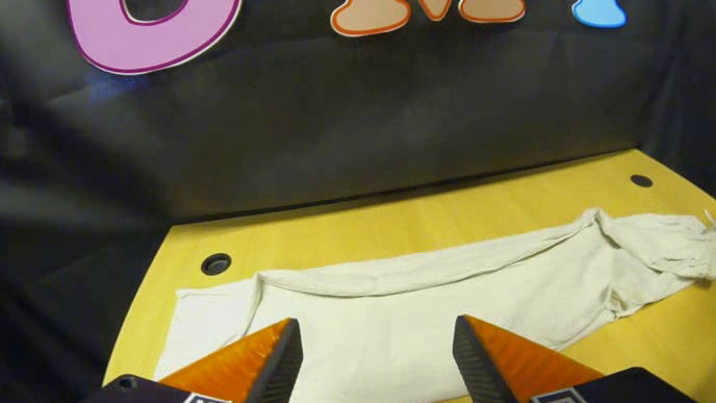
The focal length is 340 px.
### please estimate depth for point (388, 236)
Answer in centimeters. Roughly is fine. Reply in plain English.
The distance from the camera to point (388, 236) is 50 cm.

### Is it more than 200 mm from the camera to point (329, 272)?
yes

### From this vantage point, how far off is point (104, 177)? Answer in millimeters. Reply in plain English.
Point (104, 177) has a depth from the camera of 448 mm.

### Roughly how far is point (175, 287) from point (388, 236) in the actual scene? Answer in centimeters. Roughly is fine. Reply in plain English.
The estimated distance from point (388, 236) to point (175, 287) is 35 cm.

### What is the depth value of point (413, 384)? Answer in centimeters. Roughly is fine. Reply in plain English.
Relative to the camera, point (413, 384) sits at a depth of 29 cm.

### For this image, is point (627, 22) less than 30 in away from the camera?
yes

